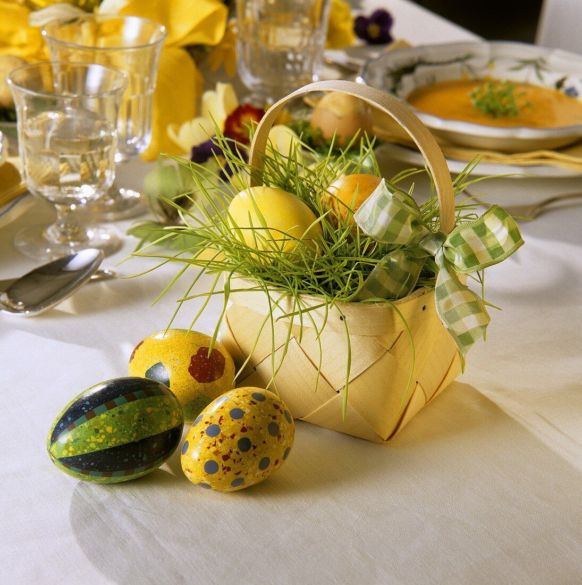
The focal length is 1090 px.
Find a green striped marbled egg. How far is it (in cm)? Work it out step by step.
Location: (117, 431)
Edges: (50, 454), (181, 408)
Size in the image = sqrt((181 - 50)**2 + (454 - 408)**2) = 139 px
True size ~ 5.7 cm
Depth = focal length * true size / size in the image = 1090 * 5.7 / 139 = 44.7 cm
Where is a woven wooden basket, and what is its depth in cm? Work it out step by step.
Location: (361, 321)
Edges: (341, 429), (370, 90)
Size in the image = sqrt((370 - 341)**2 + (429 - 90)**2) = 340 px
True size ~ 15.1 cm
Depth = focal length * true size / size in the image = 1090 * 15.1 / 340 = 48.4 cm
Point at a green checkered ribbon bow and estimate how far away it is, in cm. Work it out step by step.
Location: (445, 252)
Edges: (355, 212), (488, 315)
Size in the image = sqrt((488 - 355)**2 + (315 - 212)**2) = 168 px
True size ~ 7.1 cm
Depth = focal length * true size / size in the image = 1090 * 7.1 / 168 = 46.1 cm
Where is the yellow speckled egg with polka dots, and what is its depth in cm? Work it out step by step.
Location: (237, 440)
Edges: (187, 477), (285, 406)
Size in the image = sqrt((285 - 187)**2 + (477 - 406)**2) = 121 px
True size ~ 5.0 cm
Depth = focal length * true size / size in the image = 1090 * 5.0 / 121 = 45.0 cm
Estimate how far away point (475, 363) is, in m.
0.559
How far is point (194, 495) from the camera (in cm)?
45.8
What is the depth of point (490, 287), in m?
0.636
